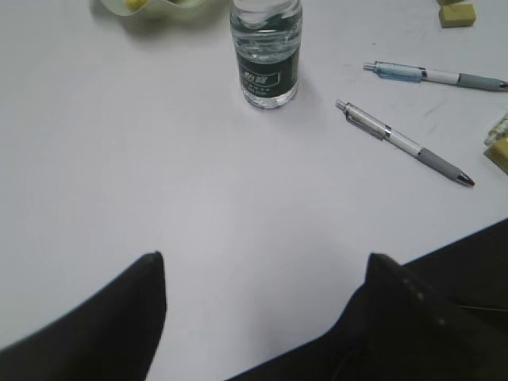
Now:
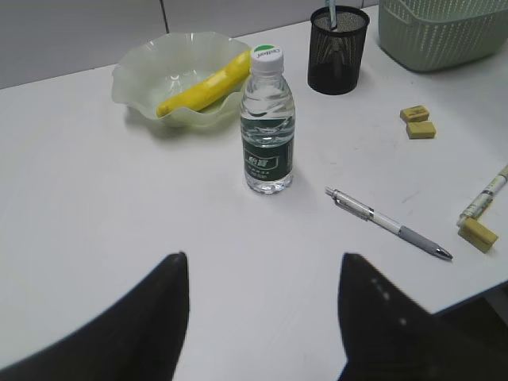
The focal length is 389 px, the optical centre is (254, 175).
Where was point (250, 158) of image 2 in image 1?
[246, 73]
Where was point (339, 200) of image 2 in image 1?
[351, 116]
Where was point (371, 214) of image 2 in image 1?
[388, 134]
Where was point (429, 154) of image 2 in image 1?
[463, 48]
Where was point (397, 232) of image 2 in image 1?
[415, 155]
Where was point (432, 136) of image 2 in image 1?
[471, 24]
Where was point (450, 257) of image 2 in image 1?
[472, 184]
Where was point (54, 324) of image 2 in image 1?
[51, 267]
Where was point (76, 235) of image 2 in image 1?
[56, 166]
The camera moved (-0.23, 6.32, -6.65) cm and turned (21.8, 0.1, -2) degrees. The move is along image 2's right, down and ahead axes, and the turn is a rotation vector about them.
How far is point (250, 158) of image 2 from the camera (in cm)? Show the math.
In image 1: (246, 73)
Lens distortion: small
With the camera's turn undone = (246, 73) rotated by (-21.8, -0.1, 2) degrees = (246, 223)
Disparity in y = 223 - 158 = 65 px
Pixels from centre = 223 - 175 = 48 px
Depth = (focal length * move down - pixels from centre * move ahead) / disparity = (389 * 6.32 - 48 * (-6.65)) / 65 = (2458.48 - (-319.2)) / 65 = 2777.68 / 65 = 42.7 cm
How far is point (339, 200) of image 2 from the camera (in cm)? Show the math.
In image 1: (351, 116)
Lens distortion: small
With the camera's turn undone = (351, 116) rotated by (-21.8, -0.1, 2) degrees = (351, 270)
Disparity in y = 270 - 200 = 70 px
Pixels from centre = 270 - 175 = 95 px
Depth = (focal length * move down - pixels from centre * move ahead) / disparity = (389 * 6.32 - 95 * (-6.65)) / 70 = (2458.48 - (-631.75)) / 70 = 3090.23 / 70 = 44.1 cm
